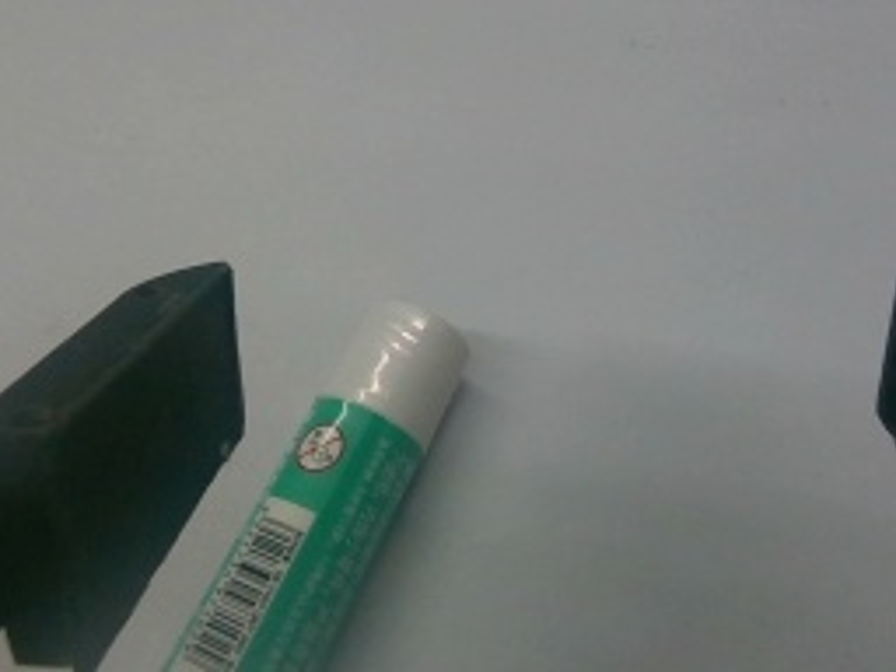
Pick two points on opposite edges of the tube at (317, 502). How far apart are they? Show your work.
True size ~ 2.4 cm
Edge pixels: (273, 477), (383, 540)
Apparent size = sqrt((383 - 273)**2 + (540 - 477)**2) = 127 px
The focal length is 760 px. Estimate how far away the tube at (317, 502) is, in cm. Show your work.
Depth = focal length * true size / apparent size = 760 * 2.4 / 127 = 14.4 cm
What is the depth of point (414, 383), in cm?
15.8
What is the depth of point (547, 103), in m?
0.23
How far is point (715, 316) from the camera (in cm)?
18.3
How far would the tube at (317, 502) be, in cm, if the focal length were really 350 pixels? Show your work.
Depth = focal length * true size / apparent size = 350 * 2.4 / 127 = 6.6 cm
